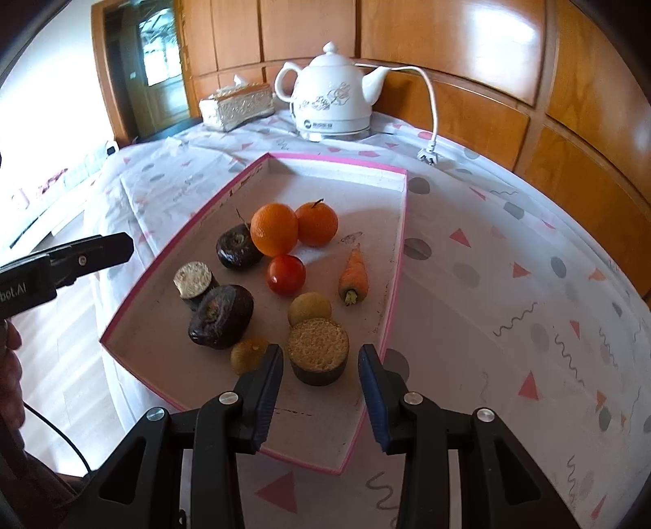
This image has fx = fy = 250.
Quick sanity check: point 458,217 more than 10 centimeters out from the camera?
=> yes
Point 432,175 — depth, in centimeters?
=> about 28 centimeters
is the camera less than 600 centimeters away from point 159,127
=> yes
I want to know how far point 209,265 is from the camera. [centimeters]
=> about 21 centimeters
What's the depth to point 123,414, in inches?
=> about 5 inches
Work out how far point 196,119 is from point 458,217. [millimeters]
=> about 895 millimeters
